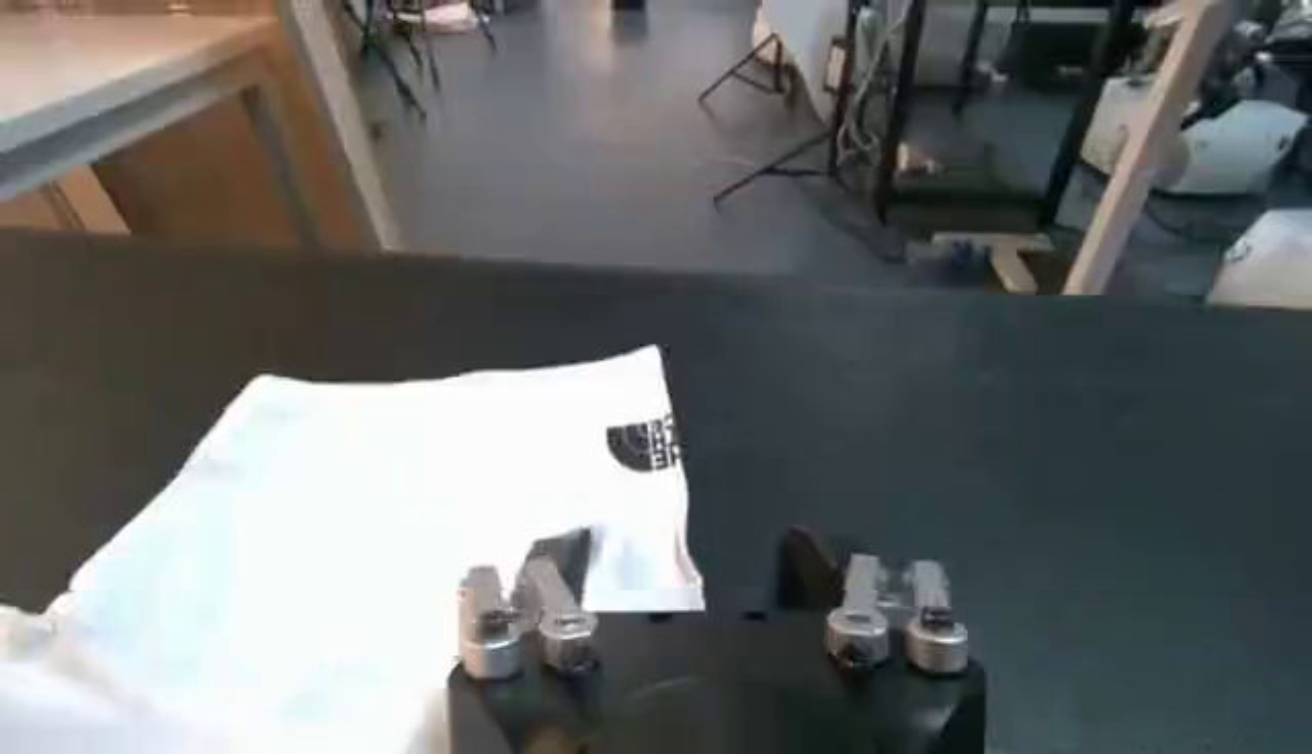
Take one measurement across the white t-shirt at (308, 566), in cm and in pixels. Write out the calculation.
True size ≈ 20.2 cm
Opposite edges: (68, 584), (685, 538)
Apparent size = √((685 − 68)² + (584 − 538)²) = 619 px
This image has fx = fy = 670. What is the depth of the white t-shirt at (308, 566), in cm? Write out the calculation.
Distance from the camera = focal length × true size ÷ apparent size = 670 × 20.2 ÷ 619 = 21.9 cm
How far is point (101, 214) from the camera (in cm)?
126.4
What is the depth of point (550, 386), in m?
0.286
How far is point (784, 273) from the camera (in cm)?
192.7
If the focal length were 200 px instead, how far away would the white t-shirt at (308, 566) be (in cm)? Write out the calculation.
Distance from the camera = focal length × true size ÷ apparent size = 200 × 20.2 ÷ 619 = 6.5 cm
